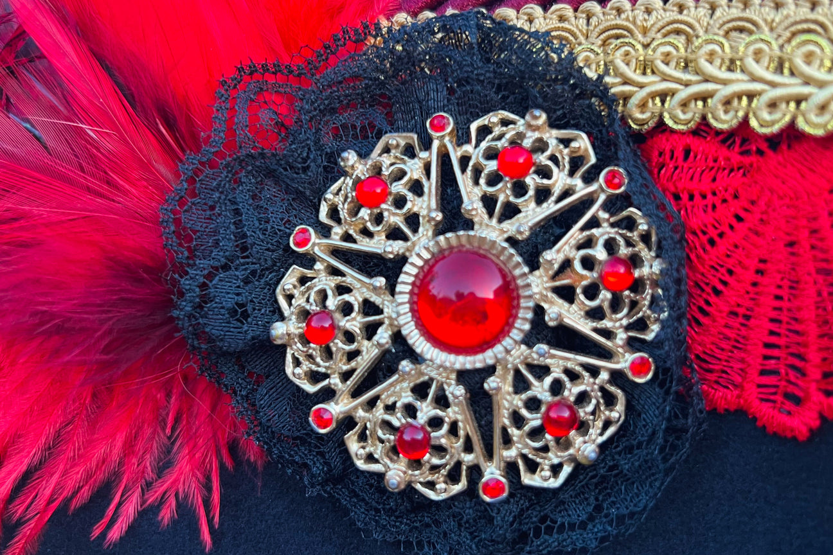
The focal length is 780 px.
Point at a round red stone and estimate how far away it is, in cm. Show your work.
Position in the image: (465, 302)
Edges: (412, 300), (517, 304)
Size in the image = √((517 − 412)² + (304 − 300)²) = 105 px
Real size ≈ 1.6 cm
Depth = focal length × real size ÷ size in the image = 780 × 1.6 ÷ 105 = 11.9 cm
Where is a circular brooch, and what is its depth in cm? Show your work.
Position in the image: (474, 304)
Edges: (354, 460), (591, 145)
Size in the image = √((591 − 354)² + (460 − 145)²) = 394 px
Real size ≈ 6.1 cm
Depth = focal length × real size ÷ size in the image = 780 × 6.1 ÷ 394 = 12.1 cm
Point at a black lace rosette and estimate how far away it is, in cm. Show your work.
Position in the image: (312, 170)
Edges: (275, 68), (623, 532)
Size in the image = √((623 − 275)² + (532 − 68)²) = 580 px
Real size ≈ 9.1 cm
Depth = focal length × real size ÷ size in the image = 780 × 9.1 ÷ 580 = 12.2 cm
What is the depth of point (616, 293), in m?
0.118
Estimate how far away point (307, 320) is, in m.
0.121
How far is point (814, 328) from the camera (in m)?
0.114
